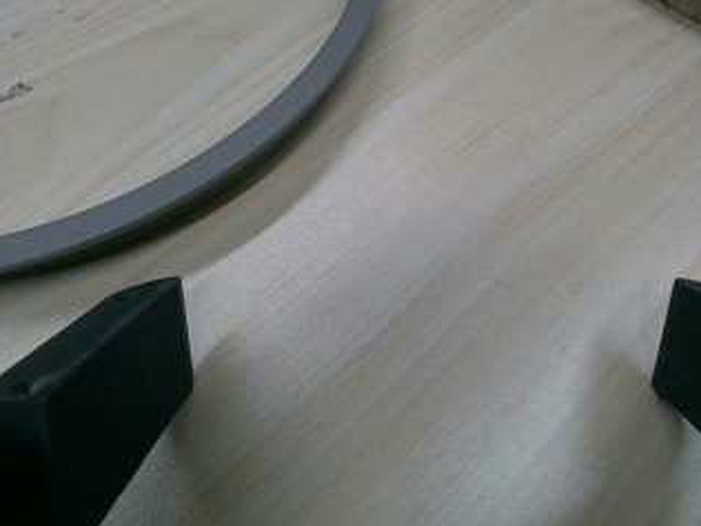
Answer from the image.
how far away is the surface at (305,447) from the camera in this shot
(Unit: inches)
Looks like 3.7 inches.
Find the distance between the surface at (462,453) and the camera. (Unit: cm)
Around 9.1 centimetres.
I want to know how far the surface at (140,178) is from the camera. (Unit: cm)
That's 12.4 centimetres.
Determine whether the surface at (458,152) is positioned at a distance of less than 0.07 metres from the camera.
No.
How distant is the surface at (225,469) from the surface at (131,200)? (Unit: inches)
I get 2.3 inches.
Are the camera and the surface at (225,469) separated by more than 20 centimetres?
No.
